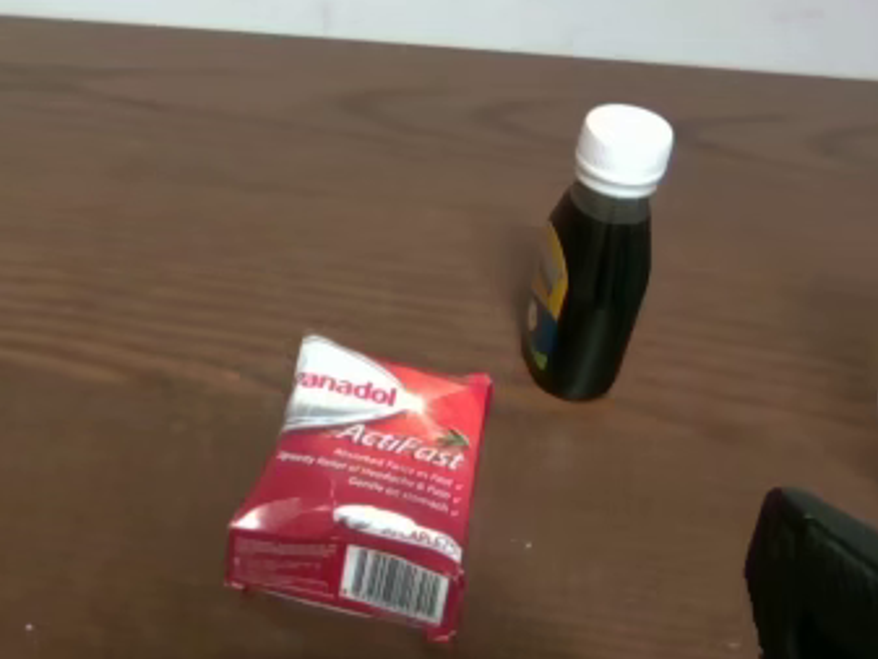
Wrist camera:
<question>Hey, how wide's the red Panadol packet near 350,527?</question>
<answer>roughly 6.0 centimeters</answer>
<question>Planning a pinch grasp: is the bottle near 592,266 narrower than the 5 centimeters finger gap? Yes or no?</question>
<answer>Yes</answer>
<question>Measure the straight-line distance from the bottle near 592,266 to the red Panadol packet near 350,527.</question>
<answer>Straight line: 12.2 centimeters.</answer>
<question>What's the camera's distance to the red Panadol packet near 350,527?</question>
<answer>Roughly 24.1 centimeters from the viewpoint.</answer>
